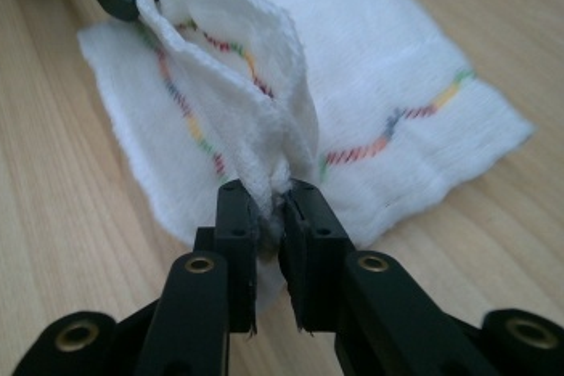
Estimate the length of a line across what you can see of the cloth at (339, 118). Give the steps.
True span ≈ 15.1 cm
Opposite edges: (113, 118), (523, 118)
Span in pixels = 523 - 113 = 410 px
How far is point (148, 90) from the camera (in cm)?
14.5
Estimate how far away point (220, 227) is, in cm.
7.5
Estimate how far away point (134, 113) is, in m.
0.138
